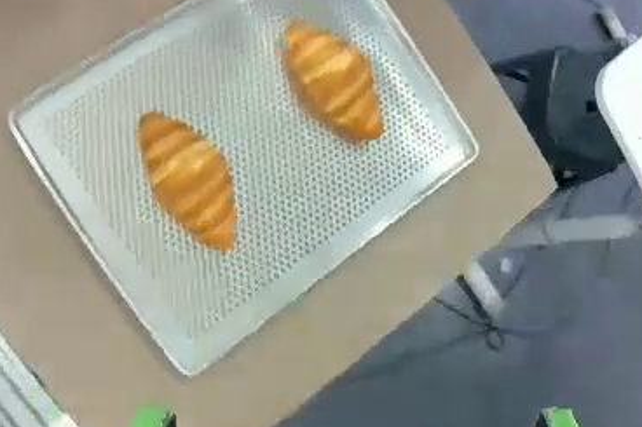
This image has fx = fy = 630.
Q: In the sentence 'the perforated metal tray at (318, 196) is ___ than the croissant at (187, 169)', which word makes the sentence true, smaller or bigger?
A: Bigger
Q: A slot cut to match the width of the perforated metal tray at (318, 196) is used for the croissant. Is the slot too wide or too narrow for it?
A: Too wide
